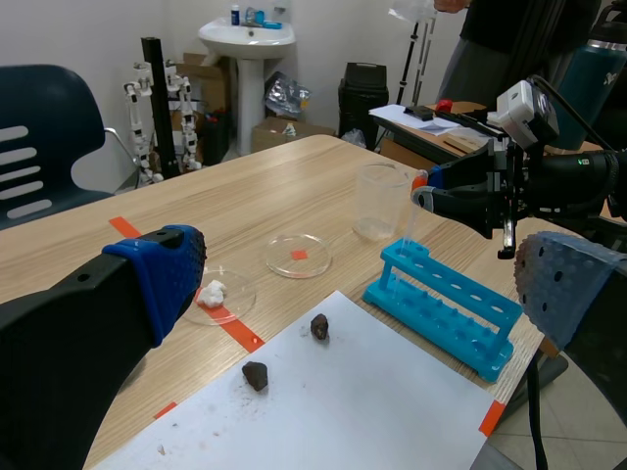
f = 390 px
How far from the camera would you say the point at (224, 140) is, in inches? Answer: 93.7 in.
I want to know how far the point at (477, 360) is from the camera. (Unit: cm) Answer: 37.9 cm.
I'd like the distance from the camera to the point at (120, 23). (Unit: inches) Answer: 67.4 in.
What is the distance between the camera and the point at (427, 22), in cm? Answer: 214.8 cm.
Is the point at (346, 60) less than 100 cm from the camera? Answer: Nope.
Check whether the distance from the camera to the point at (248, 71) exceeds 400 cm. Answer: Nope.
